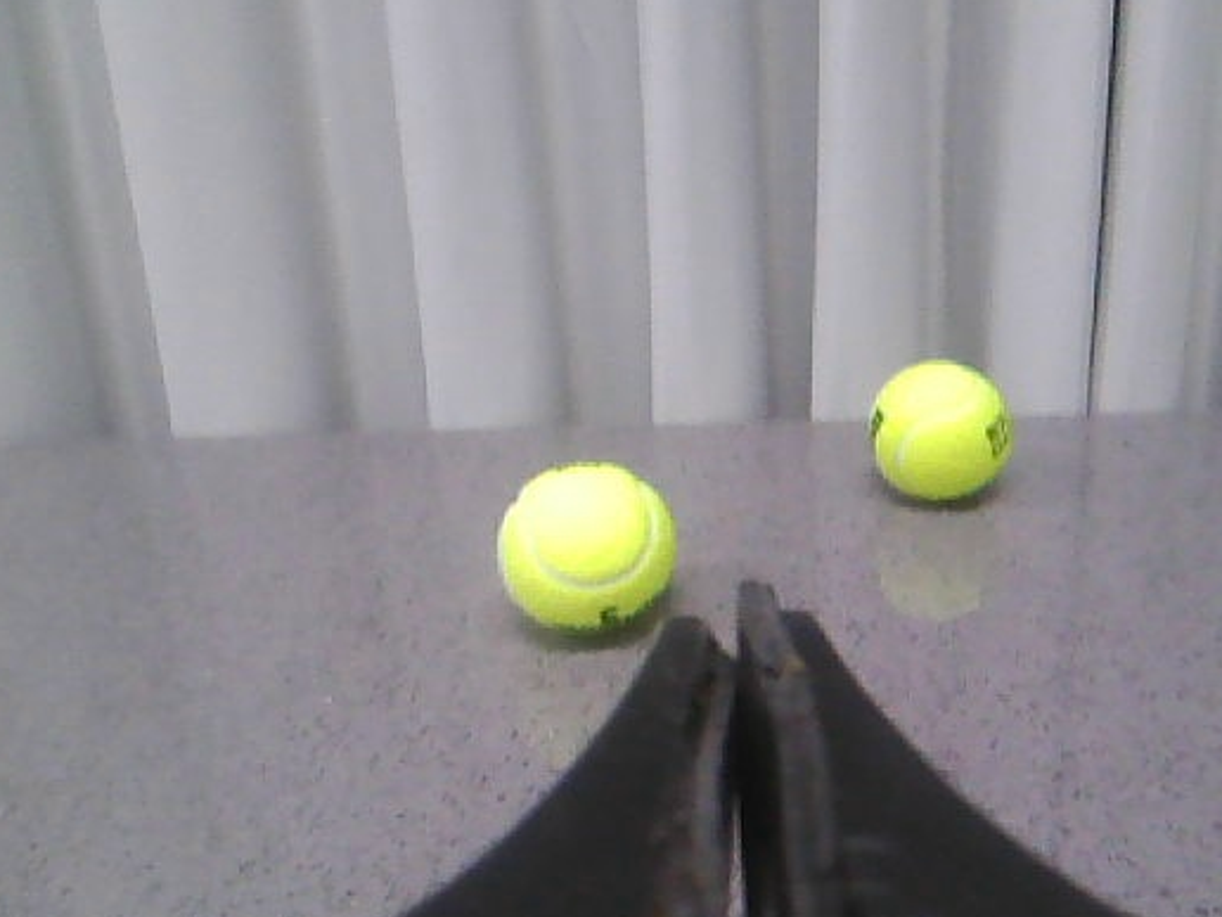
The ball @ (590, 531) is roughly 6.7 centimetres across.
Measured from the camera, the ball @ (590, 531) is 42.7 centimetres away.
